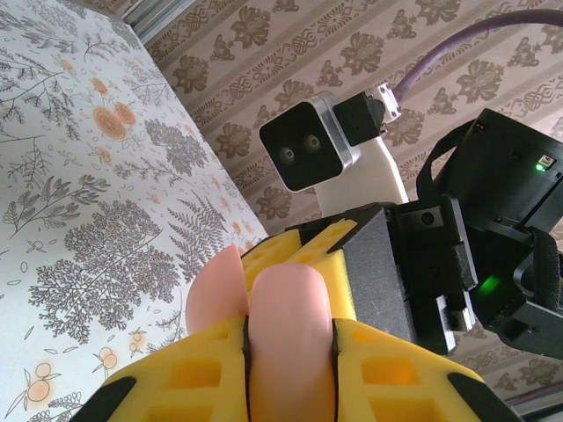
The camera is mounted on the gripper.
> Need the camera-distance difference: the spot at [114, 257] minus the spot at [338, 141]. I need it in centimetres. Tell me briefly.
Just about 11.7 cm.
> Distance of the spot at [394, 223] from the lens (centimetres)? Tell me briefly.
About 15.9 cm.
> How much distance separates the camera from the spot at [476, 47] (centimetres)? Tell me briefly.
Maybe 54.2 cm.
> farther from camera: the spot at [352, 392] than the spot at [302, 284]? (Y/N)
N
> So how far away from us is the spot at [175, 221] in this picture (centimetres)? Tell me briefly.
Looks like 38.5 cm.
